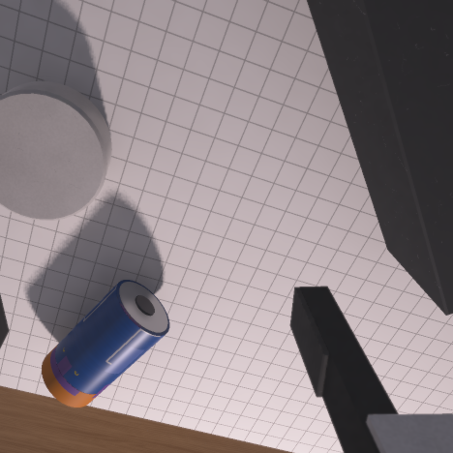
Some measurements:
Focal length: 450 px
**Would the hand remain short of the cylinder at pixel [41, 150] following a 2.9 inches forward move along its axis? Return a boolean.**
False

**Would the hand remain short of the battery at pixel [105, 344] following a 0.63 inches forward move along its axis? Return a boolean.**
True

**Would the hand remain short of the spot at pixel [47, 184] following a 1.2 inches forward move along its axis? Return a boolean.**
True

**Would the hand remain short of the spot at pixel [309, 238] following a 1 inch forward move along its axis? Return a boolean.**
True

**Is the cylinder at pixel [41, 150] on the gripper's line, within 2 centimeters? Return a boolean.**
False

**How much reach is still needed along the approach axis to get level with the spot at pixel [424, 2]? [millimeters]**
18

